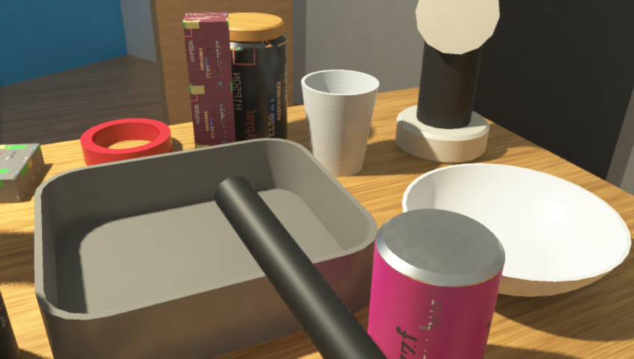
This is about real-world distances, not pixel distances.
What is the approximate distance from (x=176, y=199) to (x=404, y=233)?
29.4cm

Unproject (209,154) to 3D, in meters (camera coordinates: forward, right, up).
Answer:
(0.542, -0.105, 0.024)

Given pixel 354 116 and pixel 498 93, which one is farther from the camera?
pixel 498 93

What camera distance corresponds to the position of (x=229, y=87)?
1.813 ft

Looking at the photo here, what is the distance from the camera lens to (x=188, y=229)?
51.5 cm

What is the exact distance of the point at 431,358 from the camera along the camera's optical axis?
1.037ft

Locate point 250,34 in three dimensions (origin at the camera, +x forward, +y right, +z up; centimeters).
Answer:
(57.8, -6.9, 15.1)

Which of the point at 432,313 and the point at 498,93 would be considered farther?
the point at 498,93

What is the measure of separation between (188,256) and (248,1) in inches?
91.70

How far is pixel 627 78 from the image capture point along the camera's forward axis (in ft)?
6.650

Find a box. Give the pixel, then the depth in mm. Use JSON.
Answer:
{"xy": [210, 78], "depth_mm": 545}

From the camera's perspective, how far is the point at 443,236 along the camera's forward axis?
32.3 cm

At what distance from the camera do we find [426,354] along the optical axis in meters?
0.315

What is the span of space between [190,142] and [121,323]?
0.377 meters

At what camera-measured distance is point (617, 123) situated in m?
2.119

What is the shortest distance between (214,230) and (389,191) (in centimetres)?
19.2

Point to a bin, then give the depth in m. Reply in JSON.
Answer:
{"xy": [183, 247], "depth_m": 0.491}

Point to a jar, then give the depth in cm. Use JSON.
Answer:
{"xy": [259, 75], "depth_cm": 59.8}

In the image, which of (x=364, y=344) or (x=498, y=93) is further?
(x=498, y=93)

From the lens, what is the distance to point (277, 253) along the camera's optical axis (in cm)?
26.7
